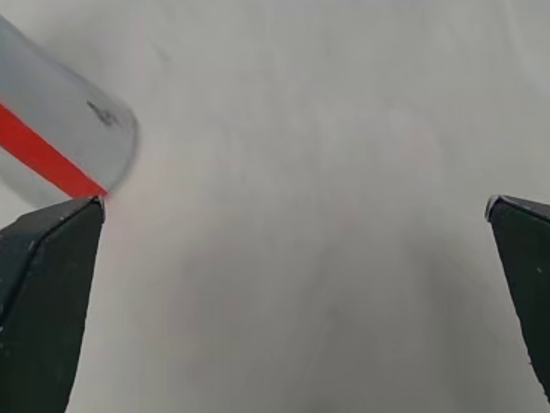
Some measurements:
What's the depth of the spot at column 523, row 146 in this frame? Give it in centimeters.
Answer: 16.3 cm
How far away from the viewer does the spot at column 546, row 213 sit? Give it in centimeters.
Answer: 9.2 cm
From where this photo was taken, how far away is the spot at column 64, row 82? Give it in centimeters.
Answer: 18.0 cm
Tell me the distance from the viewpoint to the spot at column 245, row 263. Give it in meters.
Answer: 0.173 m
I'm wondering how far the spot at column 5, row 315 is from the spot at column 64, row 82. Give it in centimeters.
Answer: 13.3 cm
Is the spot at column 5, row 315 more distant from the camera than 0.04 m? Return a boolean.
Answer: true
